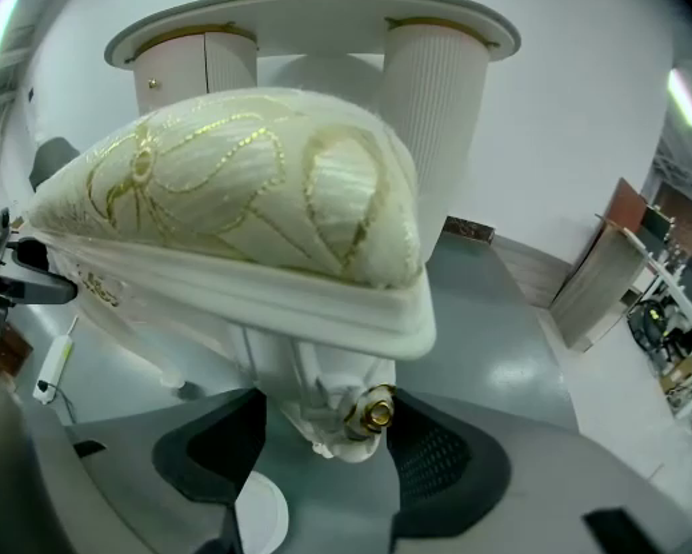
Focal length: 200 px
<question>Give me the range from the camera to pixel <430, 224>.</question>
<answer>Depth: 64.2cm.</answer>
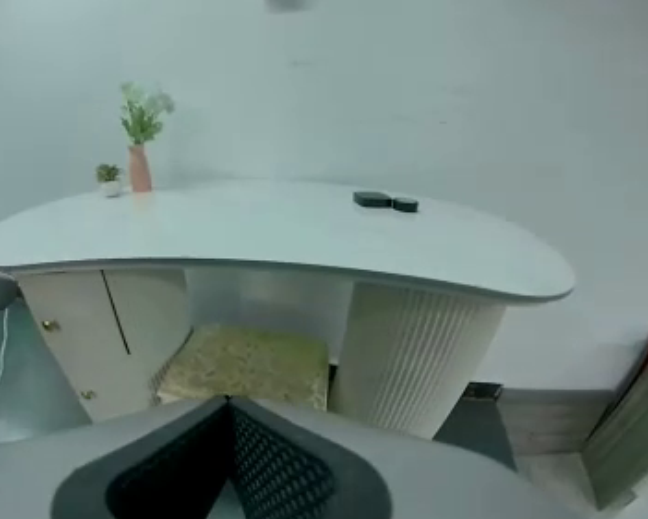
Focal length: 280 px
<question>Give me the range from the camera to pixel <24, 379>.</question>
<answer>Depth: 61.8cm.</answer>
